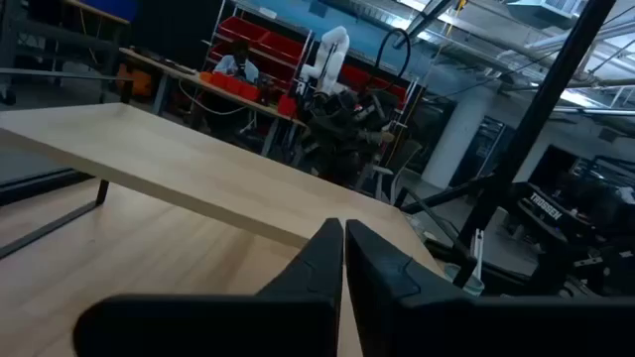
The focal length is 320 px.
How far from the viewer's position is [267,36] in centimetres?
413.7

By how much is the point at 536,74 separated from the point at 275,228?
475.0cm

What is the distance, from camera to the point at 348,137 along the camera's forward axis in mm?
590

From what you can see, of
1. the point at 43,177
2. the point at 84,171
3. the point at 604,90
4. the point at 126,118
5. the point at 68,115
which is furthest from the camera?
the point at 604,90

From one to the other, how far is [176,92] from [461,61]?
11.077ft

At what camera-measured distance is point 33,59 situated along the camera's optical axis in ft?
10.38

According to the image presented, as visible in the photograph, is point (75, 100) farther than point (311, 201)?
Yes

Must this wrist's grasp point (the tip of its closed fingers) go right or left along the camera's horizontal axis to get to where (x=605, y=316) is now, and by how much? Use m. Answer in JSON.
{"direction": "right", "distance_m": 0.022}

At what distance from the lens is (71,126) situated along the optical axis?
10.71 inches

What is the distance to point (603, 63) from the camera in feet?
10.76

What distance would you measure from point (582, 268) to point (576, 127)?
4.07 m

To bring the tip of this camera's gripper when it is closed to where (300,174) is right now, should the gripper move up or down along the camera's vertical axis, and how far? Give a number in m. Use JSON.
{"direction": "up", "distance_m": 0.029}

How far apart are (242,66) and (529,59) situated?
3305 millimetres

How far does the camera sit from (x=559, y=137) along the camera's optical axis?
3.89 metres

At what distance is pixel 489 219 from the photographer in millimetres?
755

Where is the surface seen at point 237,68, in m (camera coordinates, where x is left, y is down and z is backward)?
(0.865, -1.189, -3.371)

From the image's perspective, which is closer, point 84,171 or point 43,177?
point 84,171

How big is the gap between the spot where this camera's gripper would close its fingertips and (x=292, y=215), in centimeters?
17.1

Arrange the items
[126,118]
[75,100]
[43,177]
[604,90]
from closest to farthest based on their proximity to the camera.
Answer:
1. [126,118]
2. [43,177]
3. [75,100]
4. [604,90]

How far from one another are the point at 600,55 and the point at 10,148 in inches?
180.78

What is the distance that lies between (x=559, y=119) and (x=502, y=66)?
0.93 m

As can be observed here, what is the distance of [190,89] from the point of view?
335.4 centimetres

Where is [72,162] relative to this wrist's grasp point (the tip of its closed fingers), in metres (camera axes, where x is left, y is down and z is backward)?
(0.193, -0.034, -0.126)

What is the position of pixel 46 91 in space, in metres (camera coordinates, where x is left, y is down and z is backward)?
(2.624, -0.865, -3.046)

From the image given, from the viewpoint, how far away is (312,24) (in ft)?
13.44

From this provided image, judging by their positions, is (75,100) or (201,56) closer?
(75,100)

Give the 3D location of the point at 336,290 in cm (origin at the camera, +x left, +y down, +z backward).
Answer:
(-0.3, 2.1, -6.2)
